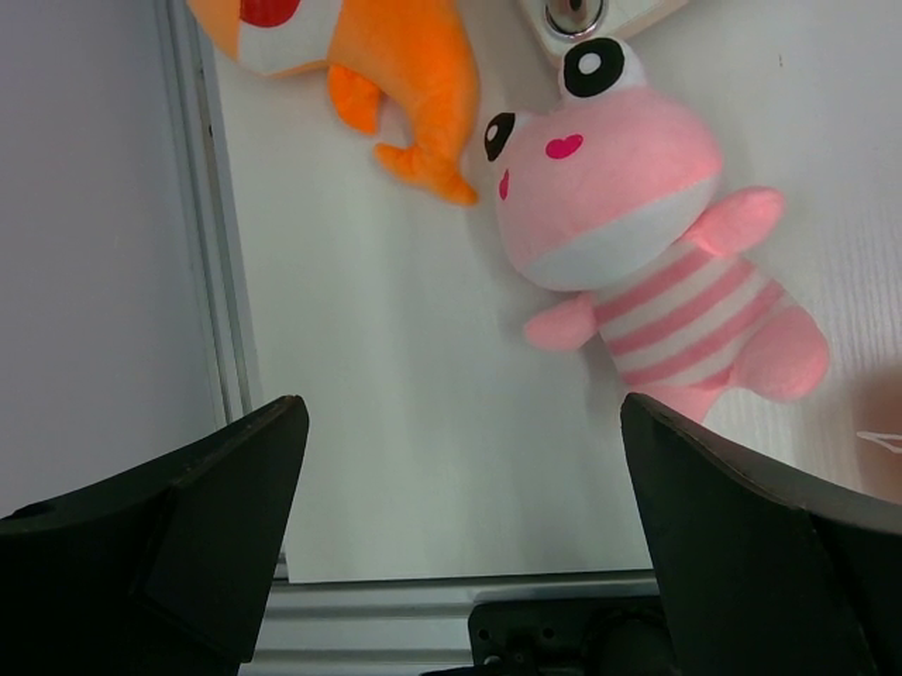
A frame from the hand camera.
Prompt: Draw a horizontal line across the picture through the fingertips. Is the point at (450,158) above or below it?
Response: In the picture, the point at (450,158) is above the fingertips.

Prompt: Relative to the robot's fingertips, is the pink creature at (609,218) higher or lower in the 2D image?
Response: In the 2D image, the pink creature at (609,218) appears higher than the robot's fingertips.

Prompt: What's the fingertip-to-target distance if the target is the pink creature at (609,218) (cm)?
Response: My estimate: 13.3 cm.

